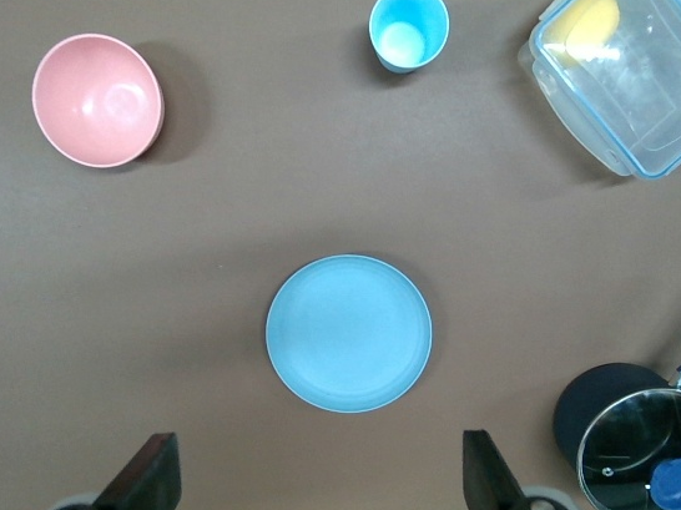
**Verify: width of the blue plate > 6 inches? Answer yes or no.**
yes

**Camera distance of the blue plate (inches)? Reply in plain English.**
About 23.6 inches.

